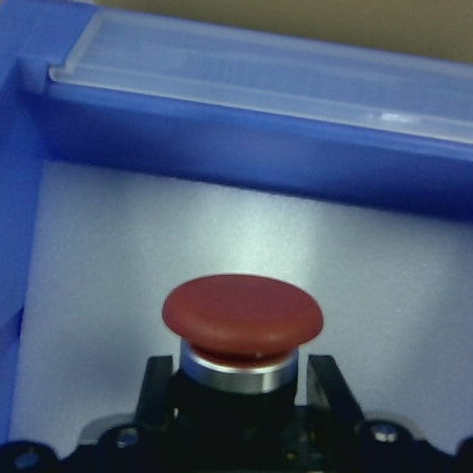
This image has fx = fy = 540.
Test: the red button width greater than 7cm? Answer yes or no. No.
